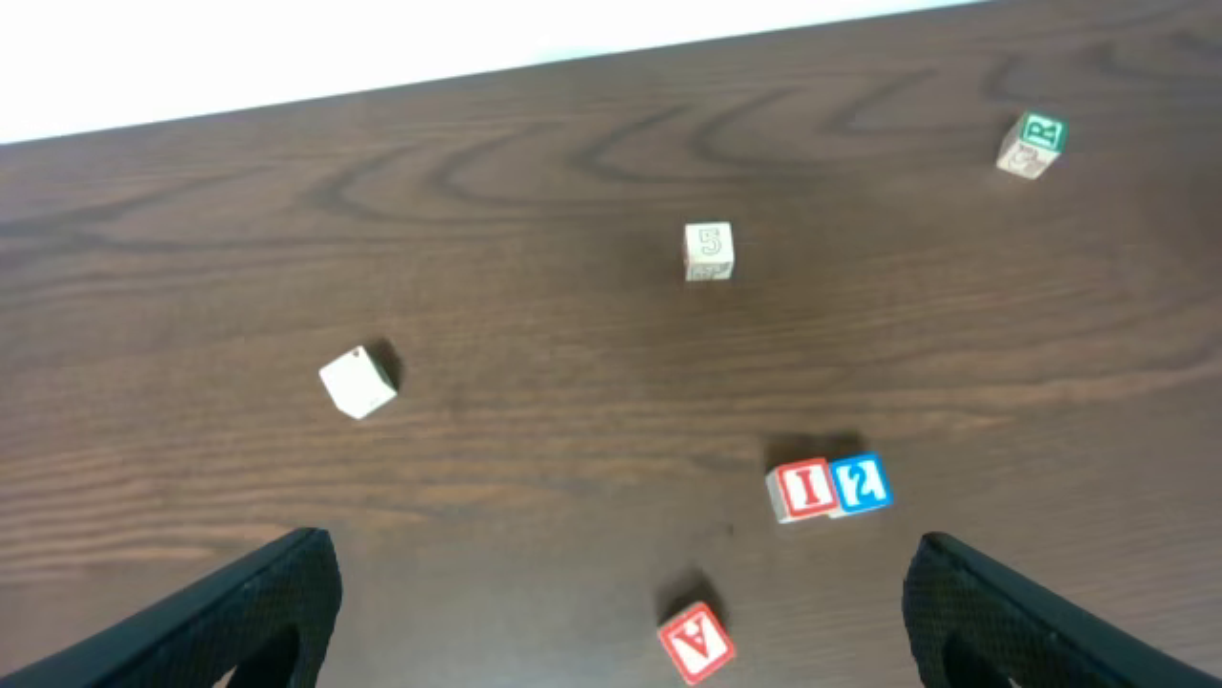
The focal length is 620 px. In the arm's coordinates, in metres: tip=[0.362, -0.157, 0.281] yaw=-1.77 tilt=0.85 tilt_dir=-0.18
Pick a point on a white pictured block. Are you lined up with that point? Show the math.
White pictured block: pixel (358, 385)
Going straight down, the gripper lands at: (619, 590)
Gap right in the picture ≈ -0.162 m
Gap up in the picture ≈ 0.116 m
Picture right, in the arm's axes = (cos(yaw), sin(yaw)) = (cos(-1.77), sin(-1.77)) = (-0.198, -0.980)
Picture up, in the arm's axes = (-sin(yaw), cos(yaw)) = (0.980, -0.198)
Move = gap right × picture right + gap up × picture up = -0.162 × (-0.198, -0.980) + 0.116 × (0.980, -0.198) = (0.146, 0.136) m
New position = tip + move = (0.362, -0.157) + (0.146, 0.136) = (0.508, -0.021) m
Length of the move = √(0.146² + 0.136²) = 0.200 m
Lined up (within 0.02 m)? 0.200 ≥ 0.02, so no
